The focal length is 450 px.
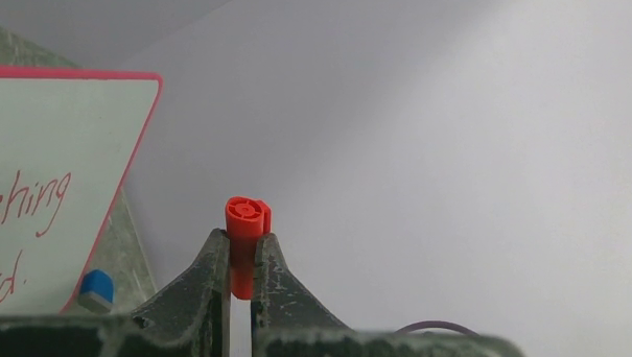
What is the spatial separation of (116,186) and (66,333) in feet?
1.519

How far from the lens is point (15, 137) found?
0.820ft

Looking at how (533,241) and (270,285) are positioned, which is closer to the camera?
(270,285)

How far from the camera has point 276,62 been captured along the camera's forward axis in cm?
78.5

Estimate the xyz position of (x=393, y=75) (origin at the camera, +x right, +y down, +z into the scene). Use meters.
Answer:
(0.122, -0.165, 0.746)

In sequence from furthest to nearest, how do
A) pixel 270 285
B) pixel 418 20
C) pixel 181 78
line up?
pixel 181 78 > pixel 418 20 > pixel 270 285

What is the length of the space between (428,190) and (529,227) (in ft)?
0.490

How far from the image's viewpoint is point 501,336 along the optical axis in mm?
686

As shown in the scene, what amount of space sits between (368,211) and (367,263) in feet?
0.272

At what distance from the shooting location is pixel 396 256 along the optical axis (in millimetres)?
720

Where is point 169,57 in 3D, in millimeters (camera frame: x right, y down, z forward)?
(-275, -227, 826)

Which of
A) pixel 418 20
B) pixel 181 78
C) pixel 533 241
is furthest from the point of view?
pixel 181 78

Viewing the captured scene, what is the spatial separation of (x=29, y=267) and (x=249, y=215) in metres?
0.314

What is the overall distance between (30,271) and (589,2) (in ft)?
2.648

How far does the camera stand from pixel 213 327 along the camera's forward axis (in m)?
0.075

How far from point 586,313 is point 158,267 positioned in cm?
67.9

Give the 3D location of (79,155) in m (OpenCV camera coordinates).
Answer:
(-0.188, -0.019, 0.341)

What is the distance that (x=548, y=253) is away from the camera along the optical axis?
68.6 cm

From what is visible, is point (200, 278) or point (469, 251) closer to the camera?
point (200, 278)

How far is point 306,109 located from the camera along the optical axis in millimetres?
767

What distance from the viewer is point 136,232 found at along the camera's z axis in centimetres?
74.9

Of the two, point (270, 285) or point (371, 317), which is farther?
point (371, 317)

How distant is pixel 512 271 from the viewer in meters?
0.691
